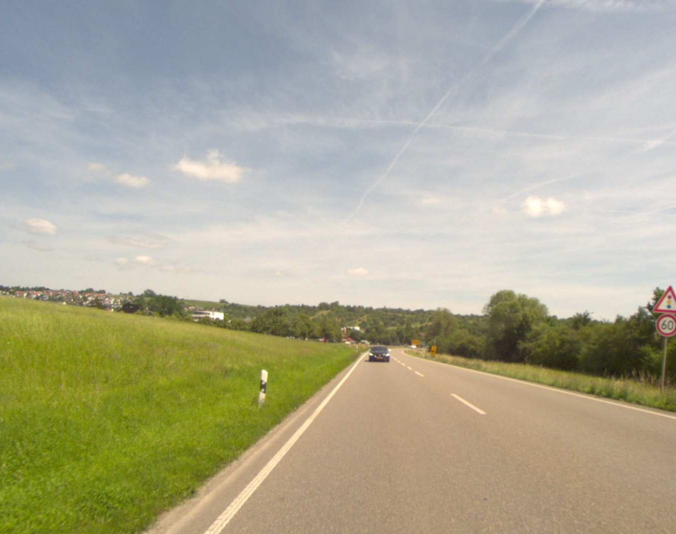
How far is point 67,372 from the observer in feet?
37.1

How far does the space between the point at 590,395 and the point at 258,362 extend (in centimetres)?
1452

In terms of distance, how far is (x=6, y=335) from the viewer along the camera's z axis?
13.1 meters

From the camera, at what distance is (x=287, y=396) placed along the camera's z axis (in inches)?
469

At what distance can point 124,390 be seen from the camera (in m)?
10.7

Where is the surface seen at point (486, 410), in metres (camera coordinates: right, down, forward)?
(3.58, 3.40, 10.19)

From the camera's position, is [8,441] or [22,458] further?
[8,441]

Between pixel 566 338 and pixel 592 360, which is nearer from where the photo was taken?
pixel 592 360

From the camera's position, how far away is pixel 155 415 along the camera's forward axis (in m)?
8.91

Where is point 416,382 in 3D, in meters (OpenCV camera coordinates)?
(3.34, 4.83, 18.42)

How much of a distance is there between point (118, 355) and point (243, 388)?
14.4 ft

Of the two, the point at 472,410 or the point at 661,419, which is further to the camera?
the point at 472,410

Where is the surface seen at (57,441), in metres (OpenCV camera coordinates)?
(-4.03, 2.53, 6.64)

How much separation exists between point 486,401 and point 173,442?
8.41m

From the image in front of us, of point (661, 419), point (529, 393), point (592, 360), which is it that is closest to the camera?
point (661, 419)

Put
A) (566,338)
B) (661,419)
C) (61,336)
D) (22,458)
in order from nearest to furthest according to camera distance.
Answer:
(22,458) → (661,419) → (61,336) → (566,338)

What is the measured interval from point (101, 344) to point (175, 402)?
683cm

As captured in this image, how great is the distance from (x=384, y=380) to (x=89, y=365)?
11.4m

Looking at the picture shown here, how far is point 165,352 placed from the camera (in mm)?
17978

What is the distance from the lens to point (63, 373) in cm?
1117

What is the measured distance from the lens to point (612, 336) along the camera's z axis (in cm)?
5216

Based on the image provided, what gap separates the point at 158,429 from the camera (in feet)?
26.6

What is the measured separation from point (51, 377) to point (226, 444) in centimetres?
568
